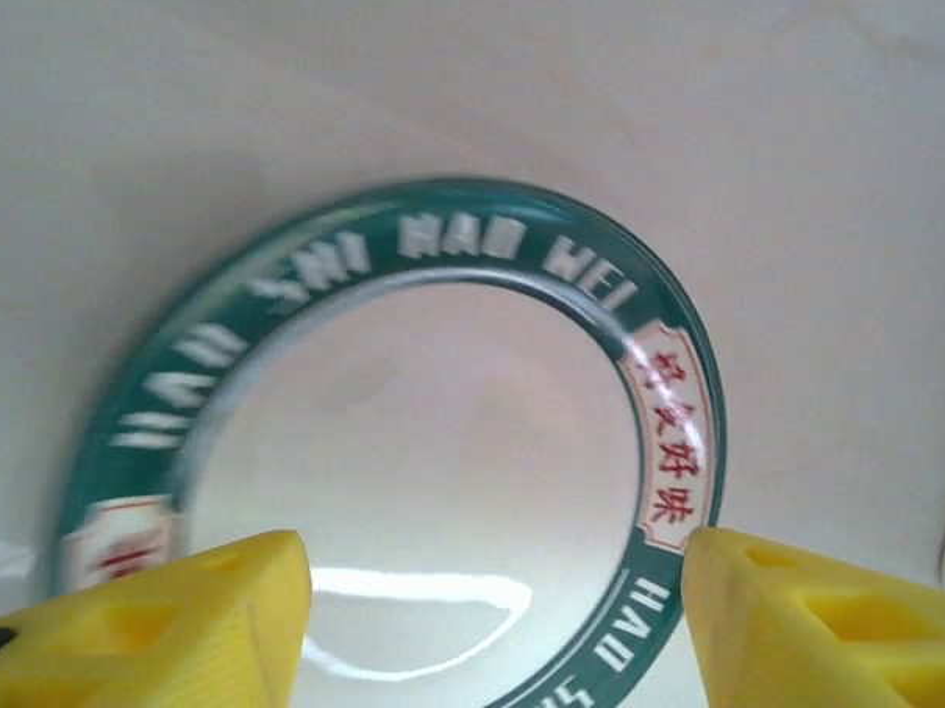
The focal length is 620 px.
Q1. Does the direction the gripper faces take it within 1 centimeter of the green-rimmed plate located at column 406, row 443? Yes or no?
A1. no

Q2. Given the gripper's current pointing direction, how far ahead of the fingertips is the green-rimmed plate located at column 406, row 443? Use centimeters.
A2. about 6.4 centimeters

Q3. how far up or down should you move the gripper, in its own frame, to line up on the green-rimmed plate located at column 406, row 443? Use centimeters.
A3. down: 2.4 centimeters

